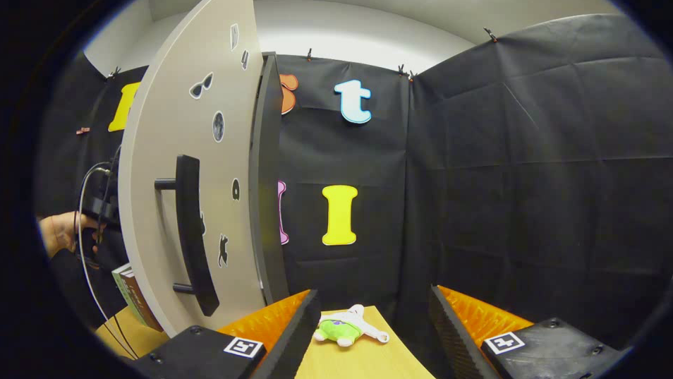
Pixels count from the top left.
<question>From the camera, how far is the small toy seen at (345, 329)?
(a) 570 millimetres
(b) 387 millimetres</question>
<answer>(a) 570 millimetres</answer>
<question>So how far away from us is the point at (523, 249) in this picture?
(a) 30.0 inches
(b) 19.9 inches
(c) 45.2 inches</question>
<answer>(b) 19.9 inches</answer>
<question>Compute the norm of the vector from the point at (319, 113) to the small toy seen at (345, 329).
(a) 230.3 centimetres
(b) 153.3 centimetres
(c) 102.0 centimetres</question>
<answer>(c) 102.0 centimetres</answer>
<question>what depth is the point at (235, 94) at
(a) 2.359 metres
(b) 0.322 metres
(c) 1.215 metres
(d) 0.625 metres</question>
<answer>(b) 0.322 metres</answer>
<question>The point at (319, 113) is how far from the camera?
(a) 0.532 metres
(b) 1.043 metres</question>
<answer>(b) 1.043 metres</answer>
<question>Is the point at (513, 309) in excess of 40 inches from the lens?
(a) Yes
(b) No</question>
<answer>(b) No</answer>
